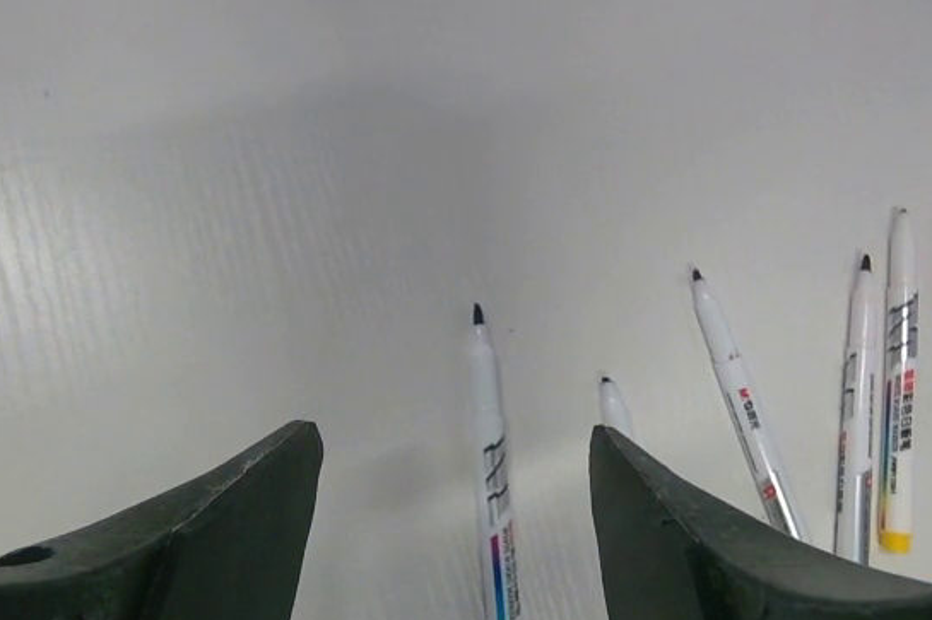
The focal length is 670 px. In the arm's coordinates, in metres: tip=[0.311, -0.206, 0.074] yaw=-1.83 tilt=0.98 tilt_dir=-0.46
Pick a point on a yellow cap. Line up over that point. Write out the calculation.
Yellow cap: pixel (895, 542)
Where the gripper would land: (433, 436)
Gap right in the picture ≈ 0.172 m
Gap up in the picture ≈ -0.040 m
Picture right, in the arm's axes = (cos(yaw), sin(yaw)) = (cos(-1.83), sin(-1.83)) = (-0.256, -0.967)
Picture up, in the arm's axes = (-sin(yaw), cos(yaw)) = (0.967, -0.256)
Move = gap right × picture right + gap up × picture up = 0.172 × (-0.256, -0.967) + (-0.040) × (0.967, -0.256) = (-0.083, -0.156) m
Target = tip + move = (0.311, -0.206) + (-0.083, -0.156) = (0.228, -0.362) m
Length of the move = √((-0.083)² + (-0.156)²) = 0.177 m
Already lined up (within 0.02 m)? 0.177 ≥ 0.02, so no
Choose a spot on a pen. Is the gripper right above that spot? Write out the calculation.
Pen: pixel (765, 465)
Where the gripper would land: (433, 436)
Gap right in the picture ≈ 0.117 m
Gap up in the picture ≈ -0.010 m
Picture right, in the arm's axes = (cos(yaw), sin(yaw)) = (cos(-1.83), sin(-1.83)) = (-0.256, -0.967)
Picture up, in the arm's axes = (-sin(yaw), cos(yaw)) = (0.967, -0.256)
Move = gap right × picture right + gap up × picture up = 0.117 × (-0.256, -0.967) + (-0.010) × (0.967, -0.256) = (-0.040, -0.111) m
Target = tip + move = (0.311, -0.206) + (-0.040, -0.111) = (0.271, -0.317) m
Length of the move = √((-0.040)² + (-0.111)²) = 0.118 m
Lined up (within 0.02 m)? 0.118 ≥ 0.02, so no
